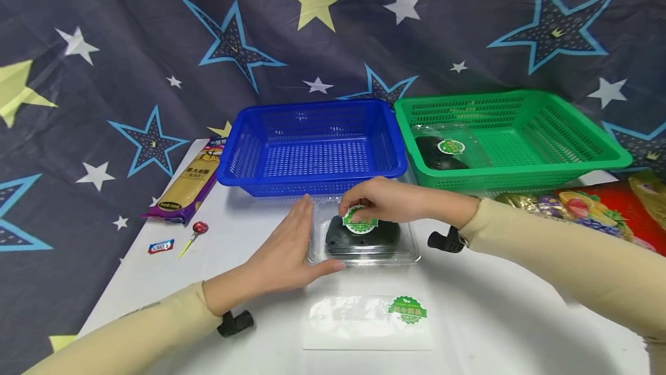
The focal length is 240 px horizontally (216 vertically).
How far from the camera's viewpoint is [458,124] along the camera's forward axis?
54.4 cm

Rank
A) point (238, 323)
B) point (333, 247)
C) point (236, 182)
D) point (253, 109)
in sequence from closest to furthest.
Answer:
point (238, 323) → point (333, 247) → point (236, 182) → point (253, 109)

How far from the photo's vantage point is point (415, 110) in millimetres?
579

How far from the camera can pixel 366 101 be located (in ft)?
1.855

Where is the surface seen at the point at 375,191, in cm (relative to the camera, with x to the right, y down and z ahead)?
(6.8, 0.6, 32.4)

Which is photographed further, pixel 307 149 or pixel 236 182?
pixel 307 149

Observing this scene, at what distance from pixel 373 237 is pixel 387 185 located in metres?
0.129

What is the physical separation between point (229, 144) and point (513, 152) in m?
0.628

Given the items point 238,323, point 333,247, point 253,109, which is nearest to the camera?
point 238,323

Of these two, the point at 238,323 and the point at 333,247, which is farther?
the point at 333,247

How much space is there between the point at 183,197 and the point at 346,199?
0.365 metres

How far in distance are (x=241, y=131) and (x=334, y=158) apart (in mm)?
225

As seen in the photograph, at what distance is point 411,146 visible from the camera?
1.476 feet

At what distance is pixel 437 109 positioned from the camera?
1.904 feet

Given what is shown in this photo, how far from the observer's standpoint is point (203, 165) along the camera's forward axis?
0.582m

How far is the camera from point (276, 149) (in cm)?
62.8

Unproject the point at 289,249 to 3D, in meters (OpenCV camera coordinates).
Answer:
(-0.048, 0.094, 0.333)

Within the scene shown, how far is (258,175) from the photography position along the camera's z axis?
22.49 inches

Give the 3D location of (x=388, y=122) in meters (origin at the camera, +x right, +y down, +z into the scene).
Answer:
(0.132, -0.150, 0.506)

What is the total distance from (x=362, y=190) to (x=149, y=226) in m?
0.458

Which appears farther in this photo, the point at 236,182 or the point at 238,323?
the point at 236,182

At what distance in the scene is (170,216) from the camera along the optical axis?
48.8 cm

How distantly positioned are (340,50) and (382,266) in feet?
1.462
